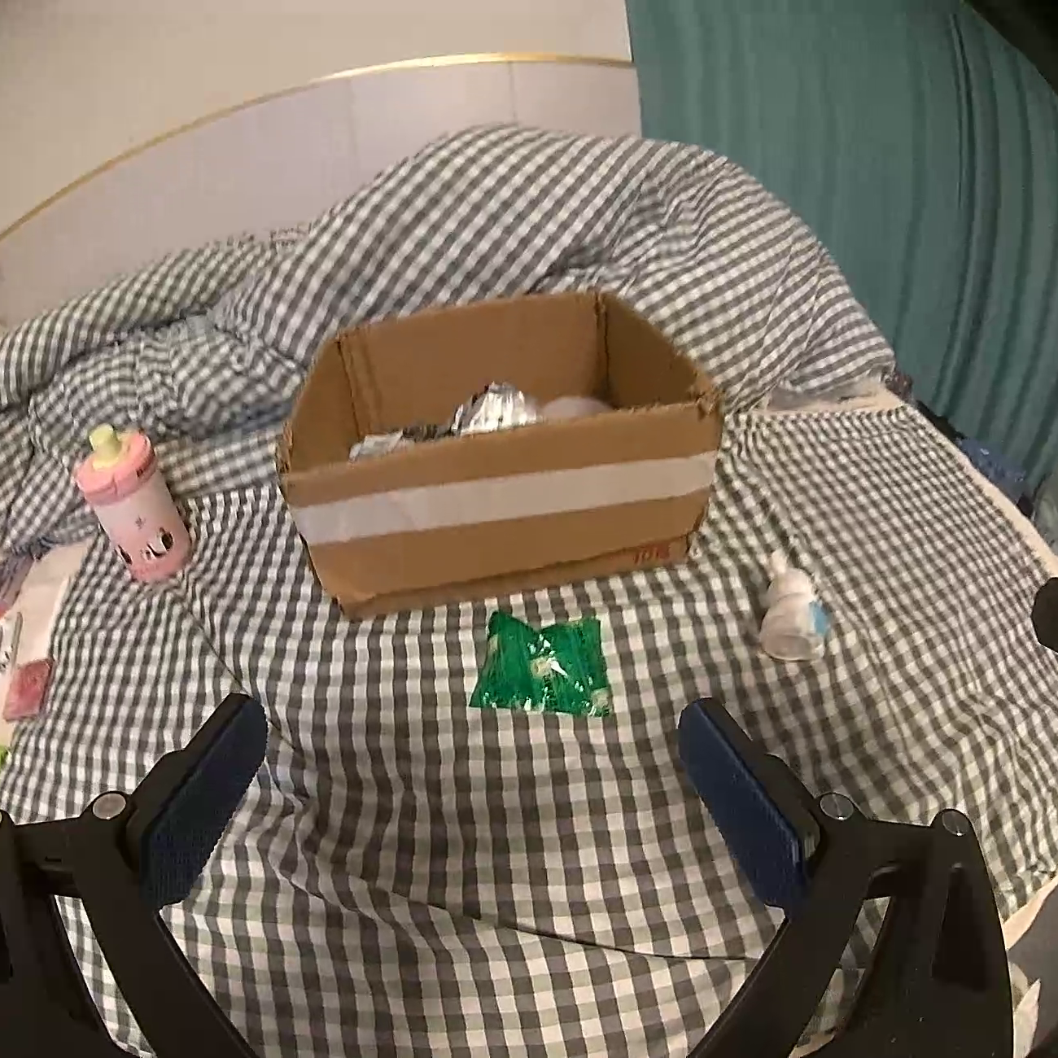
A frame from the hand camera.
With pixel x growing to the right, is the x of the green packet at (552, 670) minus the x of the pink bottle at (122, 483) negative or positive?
Positive
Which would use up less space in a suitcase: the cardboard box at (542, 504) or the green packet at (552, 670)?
The green packet
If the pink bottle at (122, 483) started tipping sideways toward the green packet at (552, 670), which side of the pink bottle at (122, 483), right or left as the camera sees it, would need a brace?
Right
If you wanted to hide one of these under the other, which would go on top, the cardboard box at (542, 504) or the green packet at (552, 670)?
The cardboard box
